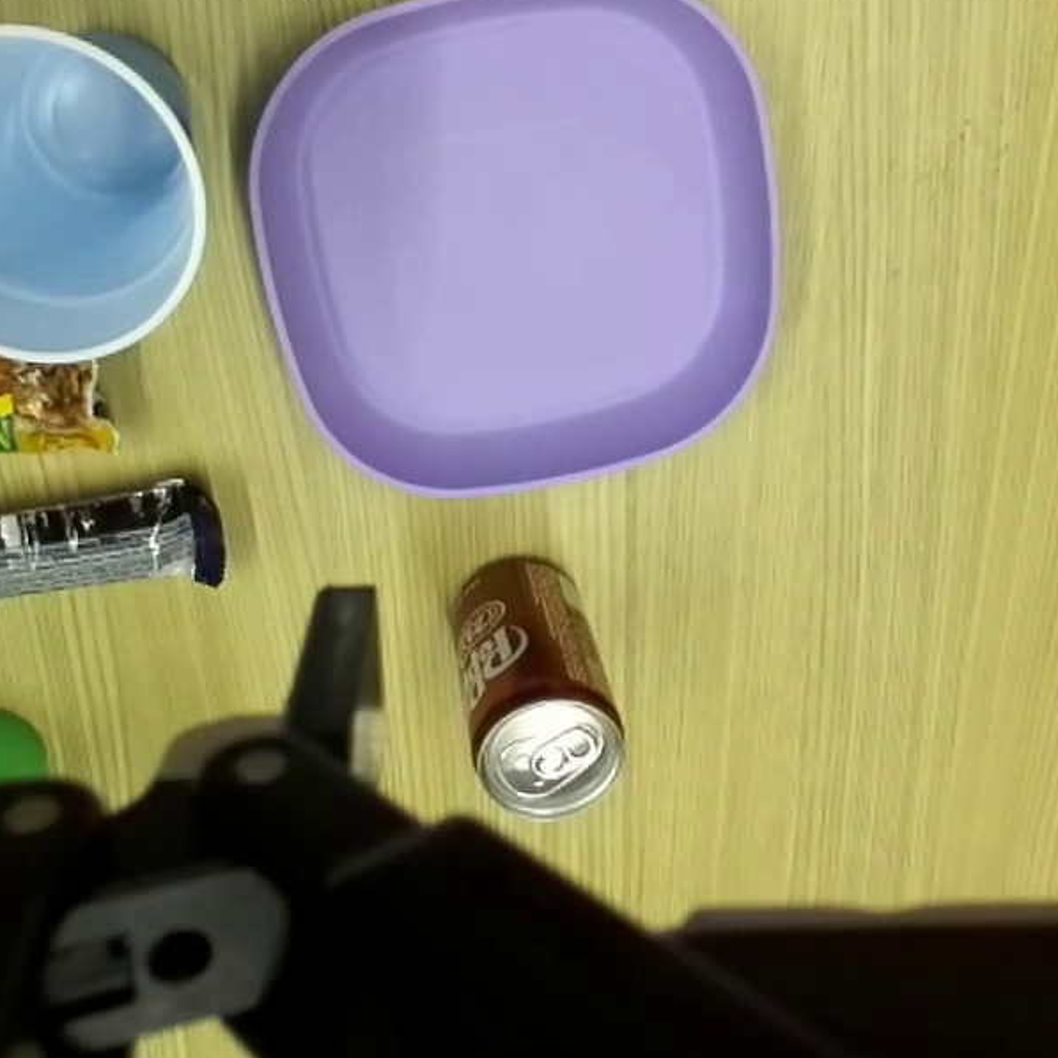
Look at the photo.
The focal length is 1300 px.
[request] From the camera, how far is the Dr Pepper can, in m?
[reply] Close to 0.491 m.
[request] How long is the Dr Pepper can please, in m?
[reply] 0.112 m end to end.
